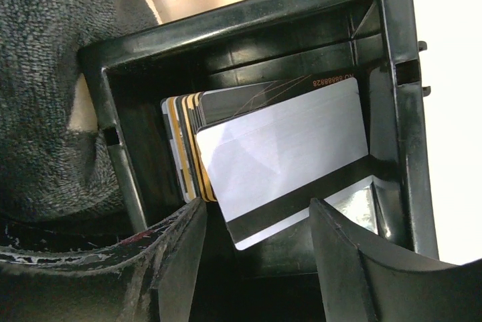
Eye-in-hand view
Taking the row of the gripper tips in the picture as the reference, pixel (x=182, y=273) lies below it.
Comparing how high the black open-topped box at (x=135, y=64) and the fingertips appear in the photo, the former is higher.
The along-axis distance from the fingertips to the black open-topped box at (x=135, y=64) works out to 31 mm.
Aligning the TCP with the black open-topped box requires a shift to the left.
